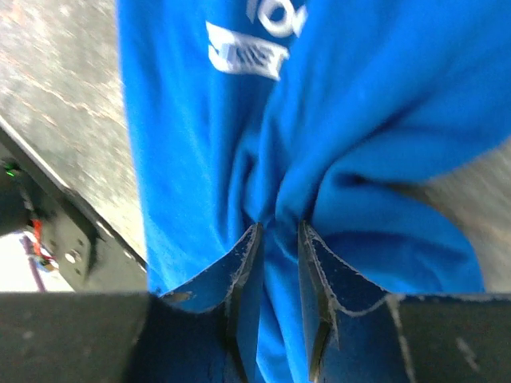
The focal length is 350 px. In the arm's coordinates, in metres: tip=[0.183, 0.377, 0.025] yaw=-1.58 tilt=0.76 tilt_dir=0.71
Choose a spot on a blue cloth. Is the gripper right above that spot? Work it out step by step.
Blue cloth: pixel (301, 105)
Where the gripper would land: (285, 227)
Error right in the image ≈ 0.005 m
Error up in the image ≈ 0.052 m
Image right, in the arm's axes = (cos(yaw), sin(yaw)) = (cos(-1.58), sin(-1.58)) = (-0.009, -1.000)
Image up, in the arm's axes = (-sin(yaw), cos(yaw)) = (1.000, -0.009)
Move = error right × image right + error up × image up = 0.005 × (-0.009, -1.000) + 0.052 × (1.000, -0.009) = (0.052, -0.005) m
Goal = tip + move = (0.183, 0.377) + (0.052, -0.005) = (0.235, 0.372) m
Distance to move = √(0.052² + (-0.005)²) = 0.052 m
Lined up (within 0.02 m)? 0.052 ≥ 0.02, so no
